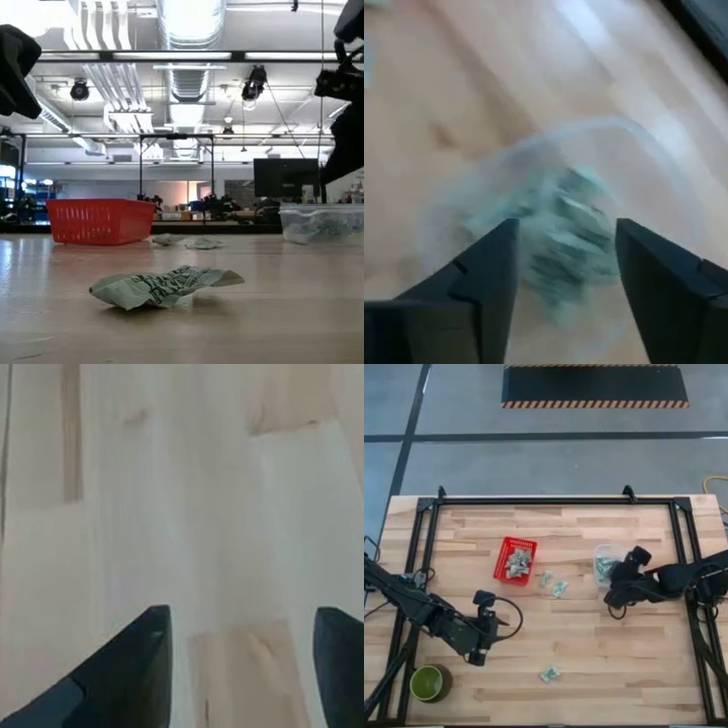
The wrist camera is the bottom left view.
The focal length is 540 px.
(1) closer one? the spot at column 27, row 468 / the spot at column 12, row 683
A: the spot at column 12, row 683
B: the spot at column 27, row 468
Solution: A
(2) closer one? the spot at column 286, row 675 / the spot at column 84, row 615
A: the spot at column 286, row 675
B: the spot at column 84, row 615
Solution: A
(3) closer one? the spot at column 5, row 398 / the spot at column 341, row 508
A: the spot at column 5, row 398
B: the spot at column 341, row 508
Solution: B
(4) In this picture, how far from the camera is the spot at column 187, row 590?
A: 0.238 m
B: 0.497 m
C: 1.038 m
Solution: A
